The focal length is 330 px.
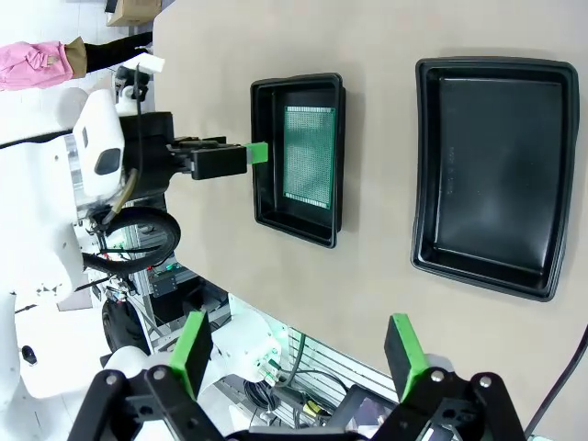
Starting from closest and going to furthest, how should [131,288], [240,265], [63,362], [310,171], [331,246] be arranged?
[331,246], [310,171], [240,265], [131,288], [63,362]

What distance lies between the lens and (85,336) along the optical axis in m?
2.36

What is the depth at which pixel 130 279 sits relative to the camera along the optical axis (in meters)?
1.74

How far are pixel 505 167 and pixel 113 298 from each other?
6.662 feet

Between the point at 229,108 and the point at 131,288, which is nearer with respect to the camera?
the point at 229,108

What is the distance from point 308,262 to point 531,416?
352 mm

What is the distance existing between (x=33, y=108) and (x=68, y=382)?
2.38m

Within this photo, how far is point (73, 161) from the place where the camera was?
9.37 inches

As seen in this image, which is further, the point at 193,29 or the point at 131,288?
the point at 131,288

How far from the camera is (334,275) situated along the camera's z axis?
416mm

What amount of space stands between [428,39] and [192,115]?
44.1 cm

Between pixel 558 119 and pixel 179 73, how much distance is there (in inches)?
23.94

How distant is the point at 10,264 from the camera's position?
0.22 m

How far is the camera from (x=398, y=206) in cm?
32.7

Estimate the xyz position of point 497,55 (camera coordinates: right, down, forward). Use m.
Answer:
(0.173, -0.147, 0.212)

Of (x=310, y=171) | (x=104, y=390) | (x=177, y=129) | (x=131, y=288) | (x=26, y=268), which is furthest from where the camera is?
(x=131, y=288)

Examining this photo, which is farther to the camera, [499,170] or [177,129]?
[177,129]

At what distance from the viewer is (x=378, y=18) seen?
0.28 meters

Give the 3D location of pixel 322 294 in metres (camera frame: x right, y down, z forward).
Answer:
(0.040, 0.088, 0.441)

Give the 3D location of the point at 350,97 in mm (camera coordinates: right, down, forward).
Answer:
(61, -142, 330)

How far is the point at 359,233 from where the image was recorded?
37.2 centimetres

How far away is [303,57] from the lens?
0.36 meters

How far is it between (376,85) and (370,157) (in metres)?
0.08
